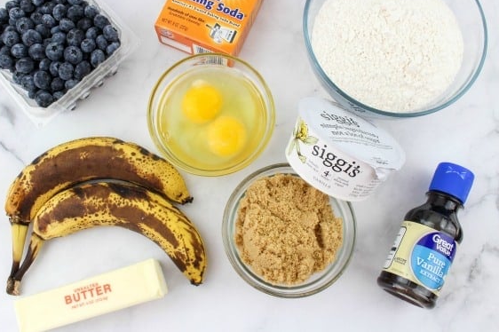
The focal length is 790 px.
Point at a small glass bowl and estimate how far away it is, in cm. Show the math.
Pixel: (314, 279)
Endpoints: (225, 211), (344, 268)
Apparent size = sqrt((344 - 225)^2 + (268 - 211)^2) = 132 px
True size ≈ 10.3 cm
Distance from the camera = focal length * true size / apparent size = 790 * 10.3 / 132 = 61.6 cm
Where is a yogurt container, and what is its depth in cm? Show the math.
Pixel: (341, 151)
Endpoints: (295, 126), (388, 176)
Apparent size = sqrt((388 - 295)^2 + (176 - 126)^2) = 106 px
True size ≈ 7.6 cm
Distance from the camera = focal length * true size / apparent size = 790 * 7.6 / 106 = 56.6 cm
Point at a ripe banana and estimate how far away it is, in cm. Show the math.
Pixel: (119, 214)
Endpoints: (35, 216), (197, 232)
Apparent size = sqrt((197 - 35)^2 + (232 - 216)^2) = 163 px
True size ≈ 12.7 cm
Distance from the camera = focal length * true size / apparent size = 790 * 12.7 / 163 = 61.6 cm
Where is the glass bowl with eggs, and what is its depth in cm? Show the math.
Pixel: (210, 114)
Endpoints: (147, 114), (273, 114)
Apparent size = 273 - 147 = 126 px
True size ≈ 10.2 cm
Distance from the camera = focal length * true size / apparent size = 790 * 10.2 / 126 = 64.0 cm
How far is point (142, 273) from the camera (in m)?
0.616
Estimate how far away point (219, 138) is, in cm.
62.5
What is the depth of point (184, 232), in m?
0.617
